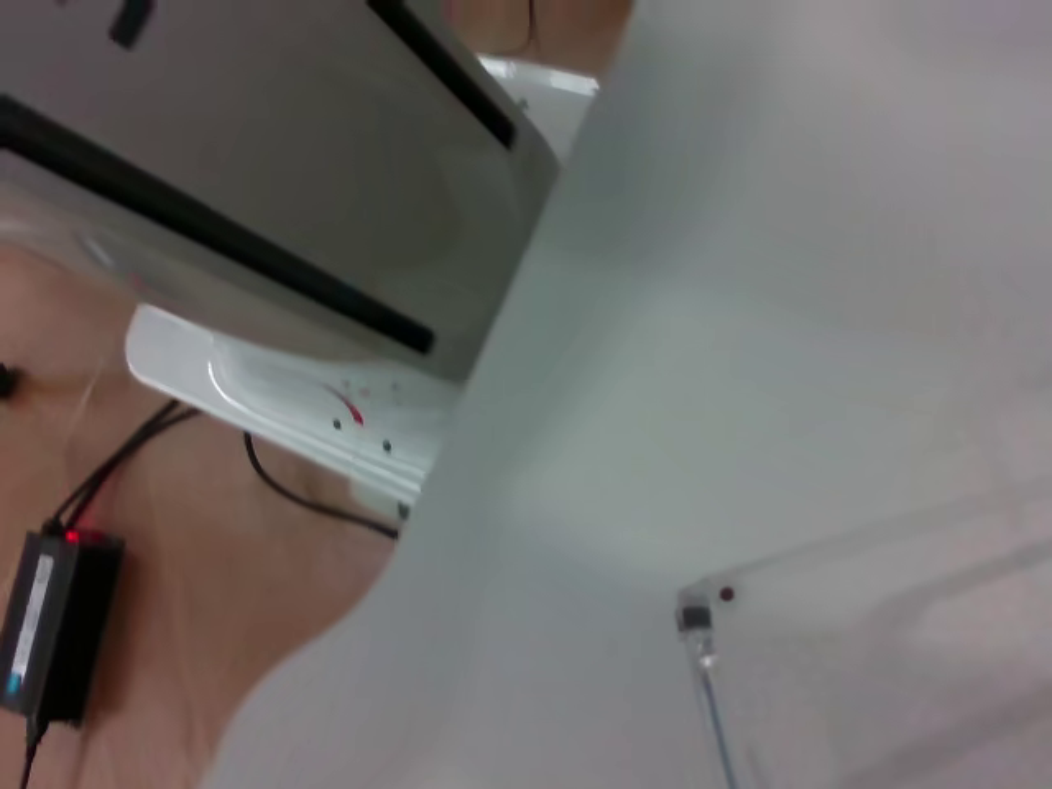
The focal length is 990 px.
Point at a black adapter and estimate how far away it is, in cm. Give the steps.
Pixel: (50, 633)
Endpoints: (30, 721), (77, 531)
Apparent span = √((77 − 30)² + (721 − 531)²) = 196 px
Physical span ≈ 21.0 cm
Depth = focal length × physical span / apparent span = 990 × 21.0 / 196 = 106.1 cm
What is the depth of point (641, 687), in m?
0.232
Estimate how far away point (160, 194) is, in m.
0.426
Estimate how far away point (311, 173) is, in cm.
49.3
